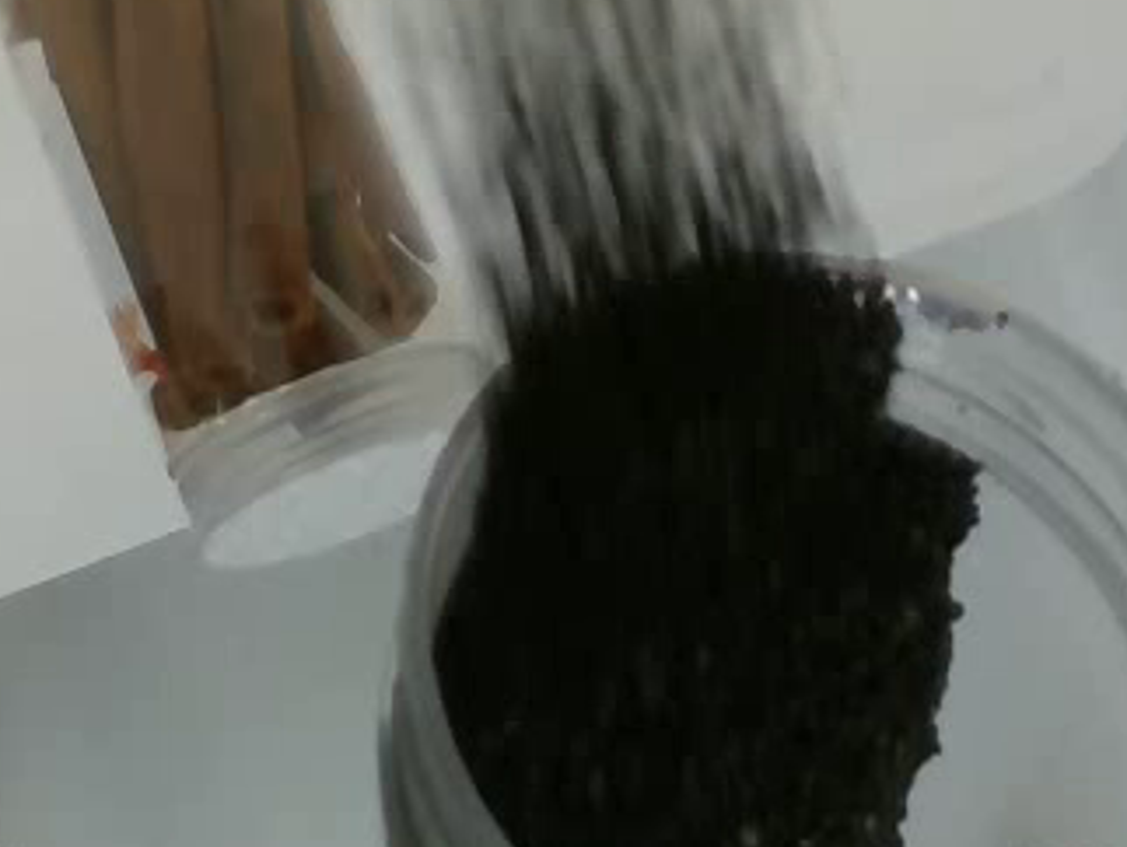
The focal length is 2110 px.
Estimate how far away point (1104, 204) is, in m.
1.074
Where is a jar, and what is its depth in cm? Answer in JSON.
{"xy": [288, 316], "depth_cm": 37.6}
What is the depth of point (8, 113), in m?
0.459
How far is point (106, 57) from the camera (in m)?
0.384
